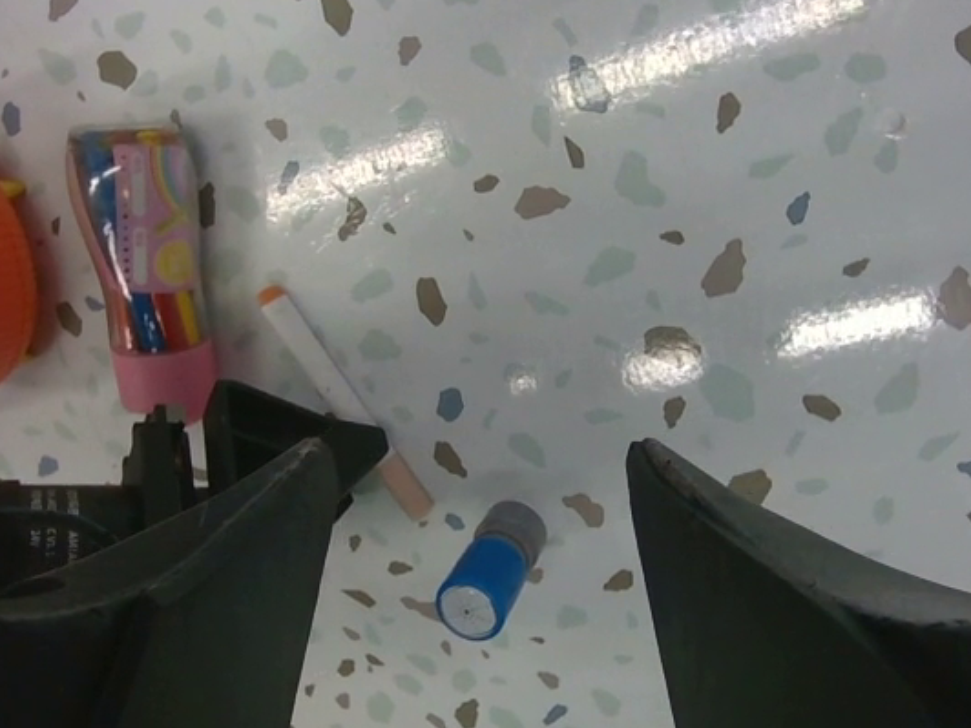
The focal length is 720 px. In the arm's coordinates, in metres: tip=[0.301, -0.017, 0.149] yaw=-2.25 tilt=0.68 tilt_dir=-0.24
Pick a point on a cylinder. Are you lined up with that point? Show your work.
Cylinder: at (490, 577)
Where the gripper would land, going straight down: (602, 313)
Gap right in the picture ≈ -0.030 m
Gap up in the picture ≈ -0.092 m
Picture right, in the arm's axes = (cos(yaw), sin(yaw)) = (cos(-2.25), sin(-2.25)) = (-0.628, -0.778)
Picture up, in the arm's axes = (-sin(yaw), cos(yaw)) = (0.778, -0.628)
Move = gap right × picture right + gap up × picture up = -0.030 × (-0.628, -0.778) + (-0.092) × (0.778, -0.628) = (-0.053, 0.081) m
New position = tip + move = (0.301, -0.017) + (-0.053, 0.081) = (0.248, 0.064) m
Length of the move = √((-0.053)² + 0.081²) = 0.097 m
Lined up (within 0.02 m)? 0.097 ≥ 0.02, so no
